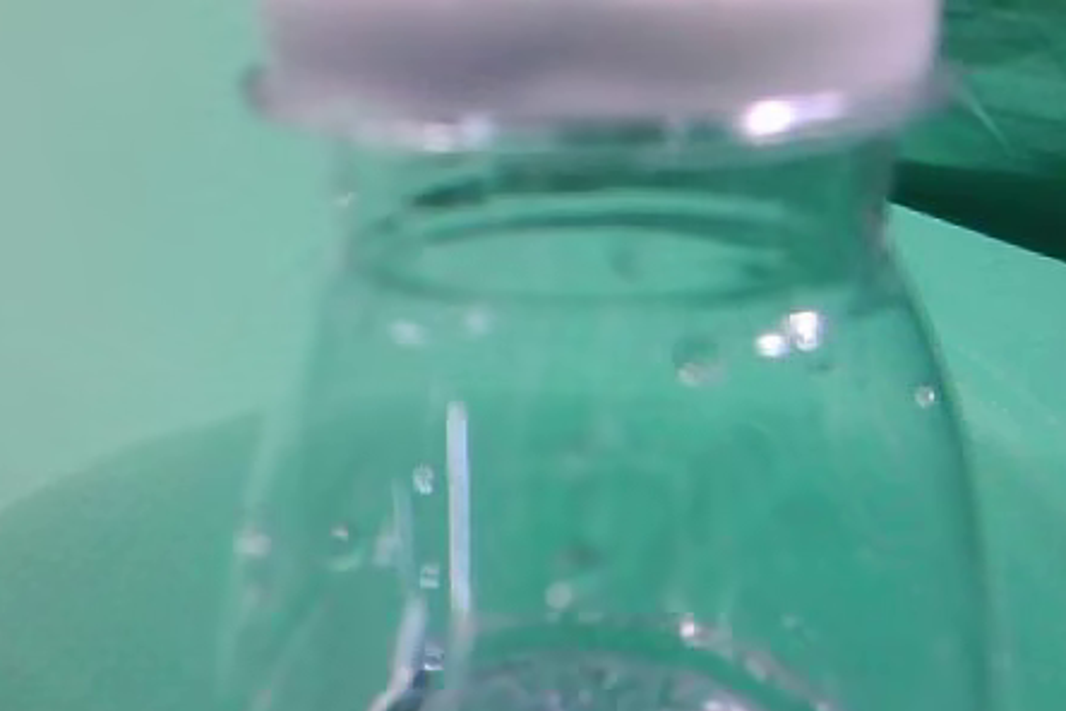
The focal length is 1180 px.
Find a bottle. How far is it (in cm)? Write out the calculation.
Location: (498, 496)
Edges: (236, 574), (983, 574)
Span in the image = 983 - 236 = 747 px
Physical span ≈ 19.3 cm
Distance = focal length × physical span / span in the image = 1180 × 19.3 / 747 = 30.5 cm
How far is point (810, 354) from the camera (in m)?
0.383
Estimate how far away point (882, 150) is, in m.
0.474
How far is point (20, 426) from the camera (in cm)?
31.1
